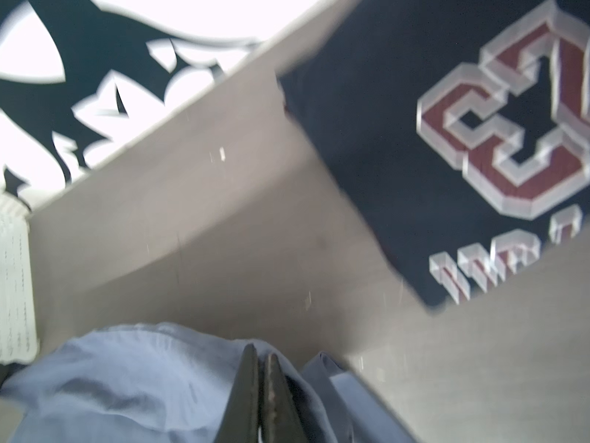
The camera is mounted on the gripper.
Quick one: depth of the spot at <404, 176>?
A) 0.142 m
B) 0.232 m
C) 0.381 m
B
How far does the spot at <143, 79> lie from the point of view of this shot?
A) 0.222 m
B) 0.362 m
B
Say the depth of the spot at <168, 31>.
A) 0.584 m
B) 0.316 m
B
